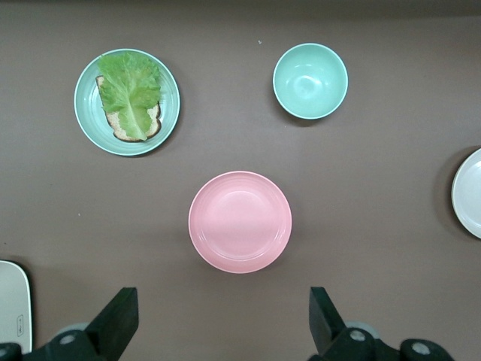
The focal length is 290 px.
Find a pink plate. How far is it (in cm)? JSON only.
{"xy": [239, 214], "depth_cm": 57.5}
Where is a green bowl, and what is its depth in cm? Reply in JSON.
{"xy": [310, 80], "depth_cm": 55.6}
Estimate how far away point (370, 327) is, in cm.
58.0
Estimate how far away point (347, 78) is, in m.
0.52
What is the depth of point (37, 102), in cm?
56.7
